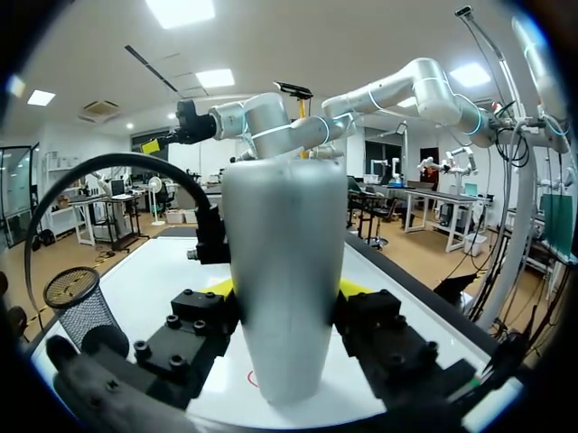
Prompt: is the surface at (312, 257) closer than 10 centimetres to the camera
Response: yep

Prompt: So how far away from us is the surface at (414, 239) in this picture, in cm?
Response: 258.8 centimetres

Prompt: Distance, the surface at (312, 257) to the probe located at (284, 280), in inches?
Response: 0.6 inches

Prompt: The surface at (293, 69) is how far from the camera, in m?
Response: 2.430 metres

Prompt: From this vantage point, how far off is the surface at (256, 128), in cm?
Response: 40.2 centimetres

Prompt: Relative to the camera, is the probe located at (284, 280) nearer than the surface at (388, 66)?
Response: yep

